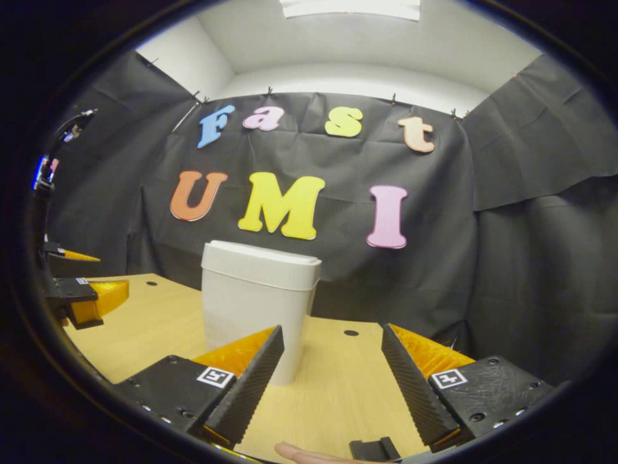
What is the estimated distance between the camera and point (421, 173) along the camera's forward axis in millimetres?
802

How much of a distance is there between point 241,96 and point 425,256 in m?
1.547

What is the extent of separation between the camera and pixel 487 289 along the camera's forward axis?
1.845 feet

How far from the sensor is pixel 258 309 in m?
0.291

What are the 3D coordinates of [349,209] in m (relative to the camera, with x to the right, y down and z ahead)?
(0.171, -0.110, 0.850)

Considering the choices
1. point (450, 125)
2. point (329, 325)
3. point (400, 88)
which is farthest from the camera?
point (400, 88)

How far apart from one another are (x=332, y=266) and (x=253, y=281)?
1.832ft

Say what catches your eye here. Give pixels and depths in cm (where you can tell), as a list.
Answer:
- wall (501, 245): 53.2 cm
- bin (257, 303): 29.2 cm
- bench (340, 399)

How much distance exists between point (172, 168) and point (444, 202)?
146.6cm

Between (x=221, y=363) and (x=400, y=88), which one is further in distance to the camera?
(x=400, y=88)

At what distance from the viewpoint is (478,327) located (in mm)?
538

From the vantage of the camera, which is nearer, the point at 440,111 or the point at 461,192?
the point at 461,192

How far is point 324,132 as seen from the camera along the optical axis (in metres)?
0.938

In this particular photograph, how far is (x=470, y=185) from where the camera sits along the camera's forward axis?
2.410 ft

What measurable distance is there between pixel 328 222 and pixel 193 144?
3.231ft

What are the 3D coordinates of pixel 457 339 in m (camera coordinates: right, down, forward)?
(0.662, 0.561, 0.633)

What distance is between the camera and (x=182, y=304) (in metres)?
0.622

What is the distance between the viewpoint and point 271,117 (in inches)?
39.10
